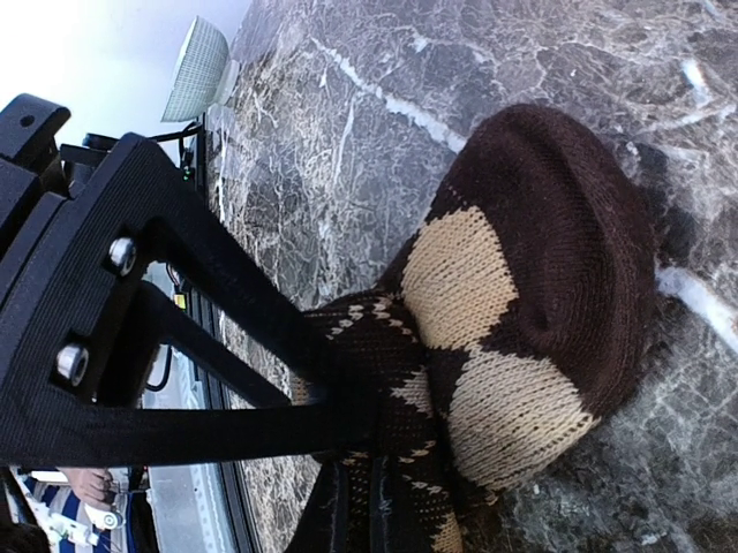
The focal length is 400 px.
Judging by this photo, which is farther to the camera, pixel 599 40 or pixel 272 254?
pixel 272 254

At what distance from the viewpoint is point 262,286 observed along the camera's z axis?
0.269 feet

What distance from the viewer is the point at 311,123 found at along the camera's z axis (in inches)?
7.21

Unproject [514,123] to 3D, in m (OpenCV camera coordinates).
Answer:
(0.032, -0.031, 0.073)

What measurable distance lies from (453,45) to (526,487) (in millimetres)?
126

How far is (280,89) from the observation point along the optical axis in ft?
0.747

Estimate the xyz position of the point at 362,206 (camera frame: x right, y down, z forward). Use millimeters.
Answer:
(2, -25, 139)

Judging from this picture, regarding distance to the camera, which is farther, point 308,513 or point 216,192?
point 216,192

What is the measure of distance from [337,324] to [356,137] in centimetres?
8.3

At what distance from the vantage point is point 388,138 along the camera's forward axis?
0.131 metres

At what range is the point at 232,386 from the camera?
4.87 inches

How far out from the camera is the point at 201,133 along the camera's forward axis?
41.0 centimetres

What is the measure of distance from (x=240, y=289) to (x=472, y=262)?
0.050 metres

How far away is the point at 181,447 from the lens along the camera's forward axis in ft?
0.201

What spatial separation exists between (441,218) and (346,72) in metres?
0.107

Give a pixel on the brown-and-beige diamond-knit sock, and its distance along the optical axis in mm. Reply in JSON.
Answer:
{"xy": [519, 288], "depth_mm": 75}

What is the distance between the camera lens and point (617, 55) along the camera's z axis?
0.216ft

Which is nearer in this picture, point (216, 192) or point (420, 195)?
point (420, 195)
